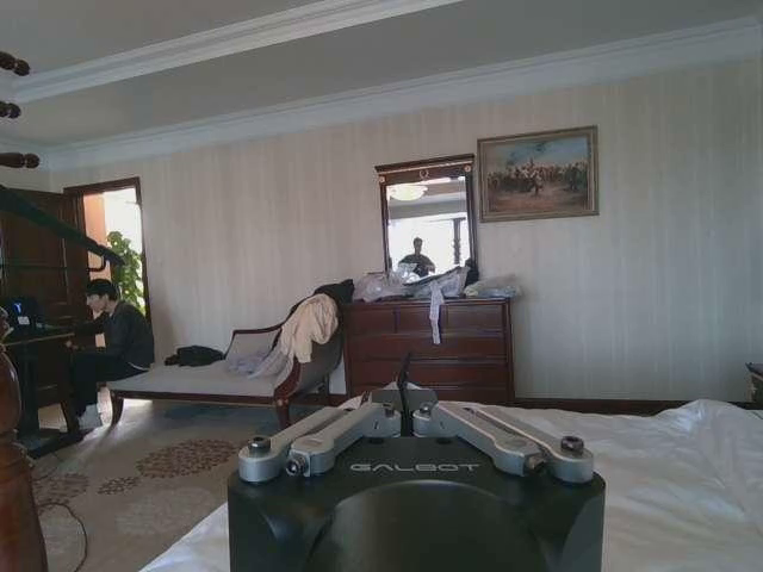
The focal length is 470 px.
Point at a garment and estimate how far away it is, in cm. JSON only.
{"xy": [125, 330], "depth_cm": 362.6}
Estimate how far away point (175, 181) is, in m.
4.313
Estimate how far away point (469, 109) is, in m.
3.457
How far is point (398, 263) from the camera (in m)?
3.646
